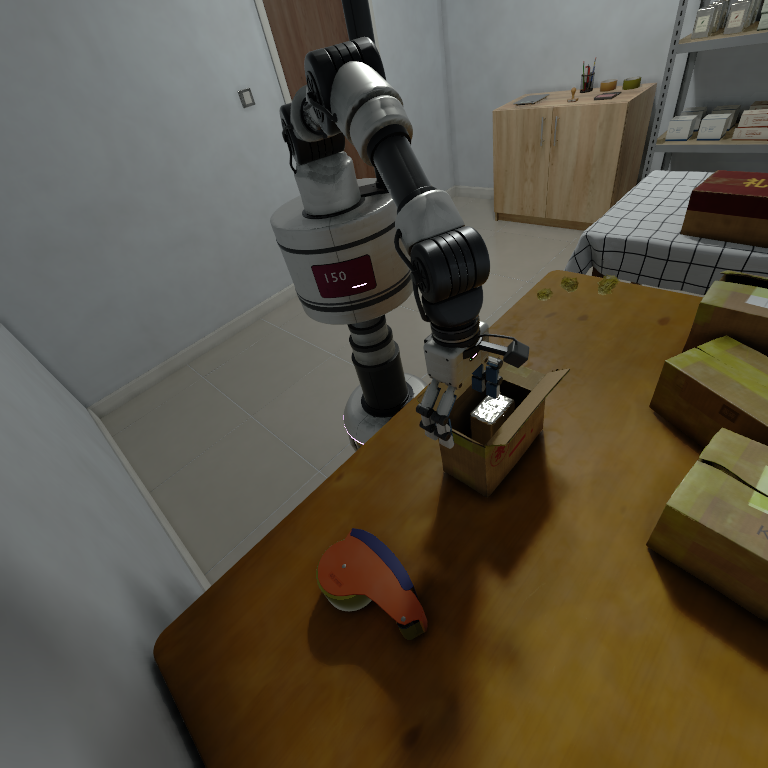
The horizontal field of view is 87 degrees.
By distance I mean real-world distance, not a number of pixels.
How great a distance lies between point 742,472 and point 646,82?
3.092 metres

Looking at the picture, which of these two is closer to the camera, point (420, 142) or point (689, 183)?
point (689, 183)

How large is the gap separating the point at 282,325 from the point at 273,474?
1.298m

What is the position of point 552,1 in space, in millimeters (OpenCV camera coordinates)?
(1106, -2511, 2627)

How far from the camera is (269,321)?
113.79 inches

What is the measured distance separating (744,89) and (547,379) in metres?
2.909

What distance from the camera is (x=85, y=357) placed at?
2261 mm

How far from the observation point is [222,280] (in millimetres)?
2657

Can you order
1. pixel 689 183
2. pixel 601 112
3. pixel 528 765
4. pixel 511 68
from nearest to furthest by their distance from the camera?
pixel 528 765 < pixel 689 183 < pixel 601 112 < pixel 511 68

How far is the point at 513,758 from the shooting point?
1.544 feet

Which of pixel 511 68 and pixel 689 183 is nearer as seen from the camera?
pixel 689 183

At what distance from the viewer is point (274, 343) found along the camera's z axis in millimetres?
2658

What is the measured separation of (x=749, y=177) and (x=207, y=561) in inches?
86.39

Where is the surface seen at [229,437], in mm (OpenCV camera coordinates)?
(-801, 277, 2075)

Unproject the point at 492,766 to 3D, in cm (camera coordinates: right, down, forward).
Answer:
(12.7, 44.9, 46.9)

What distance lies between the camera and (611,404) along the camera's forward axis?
0.819m

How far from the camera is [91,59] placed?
1850 mm

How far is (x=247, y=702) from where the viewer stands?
56.4 cm

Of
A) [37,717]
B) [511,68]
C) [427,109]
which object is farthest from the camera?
[427,109]

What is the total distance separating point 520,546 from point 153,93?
8.694 feet

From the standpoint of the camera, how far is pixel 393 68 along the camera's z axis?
299.7 centimetres

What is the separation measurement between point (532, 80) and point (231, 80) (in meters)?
2.154

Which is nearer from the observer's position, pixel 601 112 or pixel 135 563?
pixel 135 563
